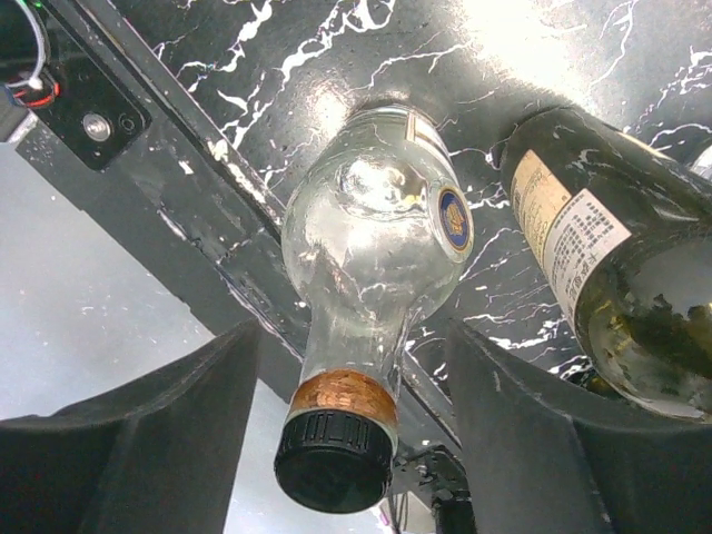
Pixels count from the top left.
> Which of the two gets the smaller horizontal pixel coordinate, the black cap seen at (332,462) or the bottle seen at (614,217)?
The black cap.
> Which of the black cap seen at (332,462) or the bottle seen at (614,217) leaves more empty space between itself and the bottom of the image?
The bottle.
> Spin the picture a full turn in its own plane. Which side of the black cap seen at (332,462) is the bottle seen at (614,217) on then, left or right?
Right.
